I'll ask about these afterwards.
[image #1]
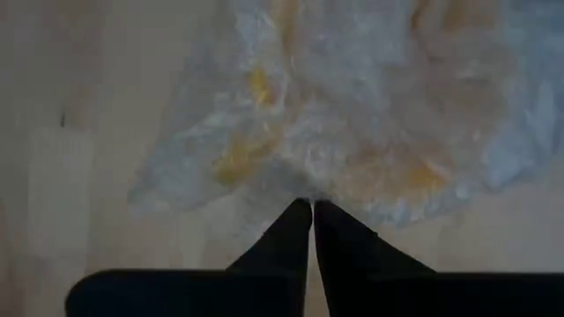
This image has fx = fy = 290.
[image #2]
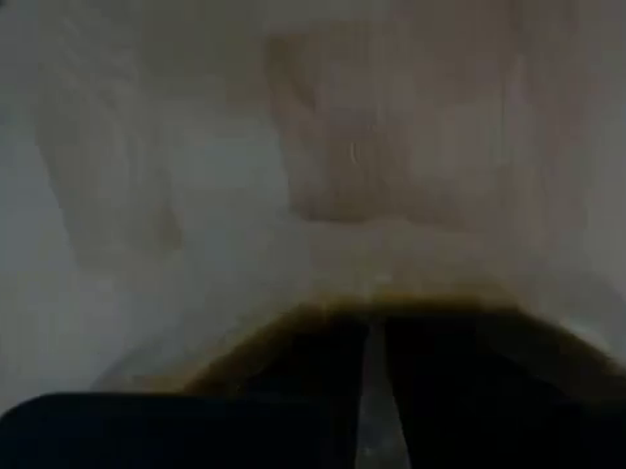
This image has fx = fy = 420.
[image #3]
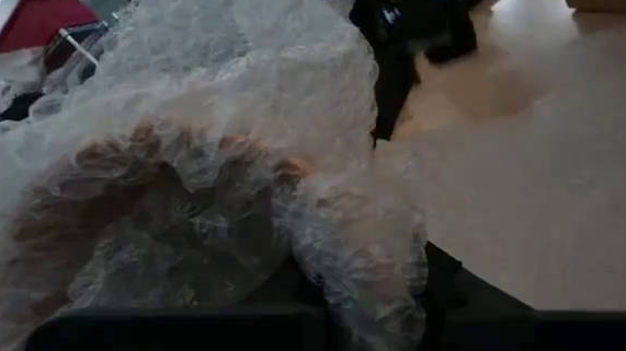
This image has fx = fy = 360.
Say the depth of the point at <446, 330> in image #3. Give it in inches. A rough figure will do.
Somewhere near 2 inches.

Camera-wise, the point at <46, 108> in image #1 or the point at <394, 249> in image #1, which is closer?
The point at <394, 249> in image #1 sits closer.

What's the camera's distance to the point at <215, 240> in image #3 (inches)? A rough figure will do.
Depth: 4 inches.

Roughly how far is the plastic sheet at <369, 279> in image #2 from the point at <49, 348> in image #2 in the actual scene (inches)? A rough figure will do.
approx 4 inches

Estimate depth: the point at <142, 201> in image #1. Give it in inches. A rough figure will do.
Its depth is about 7 inches.

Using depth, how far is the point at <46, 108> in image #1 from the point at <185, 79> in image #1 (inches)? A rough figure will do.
It comes to 4 inches.

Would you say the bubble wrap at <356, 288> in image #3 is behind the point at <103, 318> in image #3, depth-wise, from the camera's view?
Yes.

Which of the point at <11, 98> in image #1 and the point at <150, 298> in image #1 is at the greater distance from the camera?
The point at <11, 98> in image #1 is more distant.

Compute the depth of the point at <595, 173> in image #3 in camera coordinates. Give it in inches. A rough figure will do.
Roughly 9 inches from the viewpoint.

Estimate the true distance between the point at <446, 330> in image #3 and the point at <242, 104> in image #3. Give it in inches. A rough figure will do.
It's about 3 inches.

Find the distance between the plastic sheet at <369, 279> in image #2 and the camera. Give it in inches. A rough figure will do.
It's roughly 5 inches from the lens.

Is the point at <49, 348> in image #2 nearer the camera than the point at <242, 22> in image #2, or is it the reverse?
That's the point at <242, 22> in image #2.

